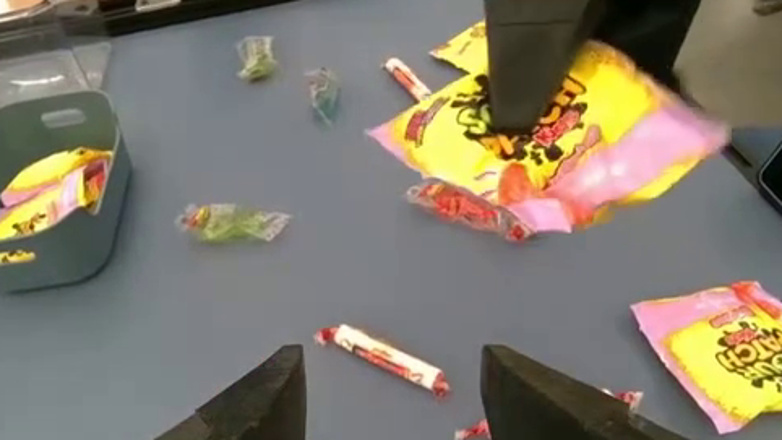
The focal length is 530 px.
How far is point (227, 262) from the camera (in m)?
0.354
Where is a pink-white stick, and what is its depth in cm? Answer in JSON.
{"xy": [382, 359], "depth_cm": 28.8}
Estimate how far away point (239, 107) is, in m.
0.463
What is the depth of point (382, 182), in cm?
38.3
